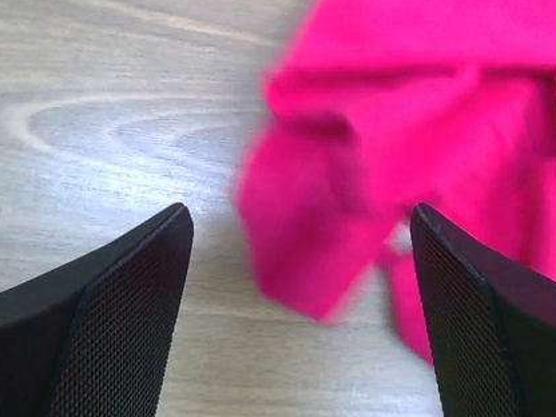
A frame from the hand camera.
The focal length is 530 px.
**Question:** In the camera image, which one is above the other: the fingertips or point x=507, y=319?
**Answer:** The fingertips appear above point x=507, y=319 in the camera image.

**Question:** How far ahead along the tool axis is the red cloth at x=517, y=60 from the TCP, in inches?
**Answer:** The red cloth at x=517, y=60: 3.2 inches.

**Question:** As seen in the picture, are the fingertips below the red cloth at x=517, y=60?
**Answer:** Yes.

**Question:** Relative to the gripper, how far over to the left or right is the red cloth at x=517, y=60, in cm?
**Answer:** Approximately 8.6 centimeters right.

